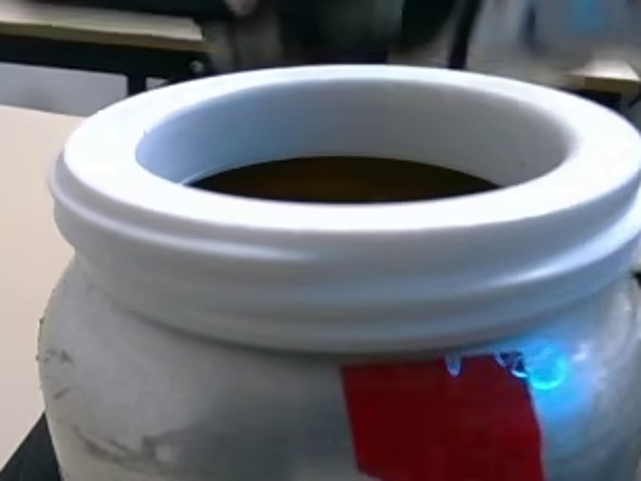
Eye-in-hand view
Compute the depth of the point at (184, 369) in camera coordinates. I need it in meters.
It's about 0.067 m away.
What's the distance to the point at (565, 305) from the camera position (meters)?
Roughly 0.069 m.
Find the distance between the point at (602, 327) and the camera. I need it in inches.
I'd estimate 2.9 in.
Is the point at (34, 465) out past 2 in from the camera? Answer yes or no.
yes
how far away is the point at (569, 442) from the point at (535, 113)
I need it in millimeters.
That's roughly 36 mm.
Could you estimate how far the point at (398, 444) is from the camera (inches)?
2.6 in, roughly.
